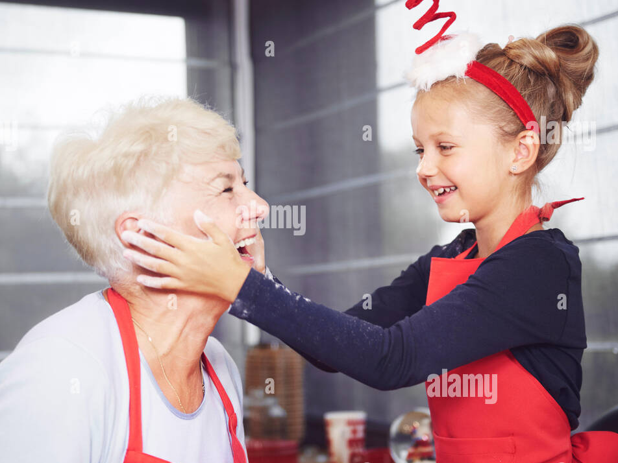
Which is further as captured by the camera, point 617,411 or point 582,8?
point 582,8

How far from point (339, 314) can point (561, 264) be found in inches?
16.0

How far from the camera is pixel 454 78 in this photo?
1464 millimetres

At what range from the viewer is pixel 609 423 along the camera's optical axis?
183 cm

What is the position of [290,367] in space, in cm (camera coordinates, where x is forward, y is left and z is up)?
(346, 8, -59)

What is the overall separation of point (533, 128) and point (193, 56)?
2.92m

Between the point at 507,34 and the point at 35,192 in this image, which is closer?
the point at 507,34

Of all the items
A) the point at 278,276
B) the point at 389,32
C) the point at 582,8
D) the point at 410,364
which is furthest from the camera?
the point at 278,276

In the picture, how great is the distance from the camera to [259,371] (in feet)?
11.2

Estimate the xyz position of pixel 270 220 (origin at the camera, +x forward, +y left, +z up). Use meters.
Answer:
(4.15, 0.20, 0.06)

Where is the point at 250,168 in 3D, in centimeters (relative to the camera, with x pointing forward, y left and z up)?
(411, 30, 32)

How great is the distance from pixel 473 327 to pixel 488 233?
0.28 m

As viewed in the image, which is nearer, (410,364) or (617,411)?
(410,364)

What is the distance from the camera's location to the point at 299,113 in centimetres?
381

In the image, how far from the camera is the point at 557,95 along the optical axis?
4.90 feet

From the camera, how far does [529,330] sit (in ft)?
4.29

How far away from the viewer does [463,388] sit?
1.39 m

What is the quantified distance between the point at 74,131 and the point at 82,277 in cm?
262

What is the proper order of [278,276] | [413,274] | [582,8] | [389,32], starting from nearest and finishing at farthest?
1. [413,274]
2. [582,8]
3. [389,32]
4. [278,276]

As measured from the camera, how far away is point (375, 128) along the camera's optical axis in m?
3.35

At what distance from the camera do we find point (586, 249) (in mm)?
2413

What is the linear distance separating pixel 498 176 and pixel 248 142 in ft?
9.16

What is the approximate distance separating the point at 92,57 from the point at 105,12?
0.26 meters
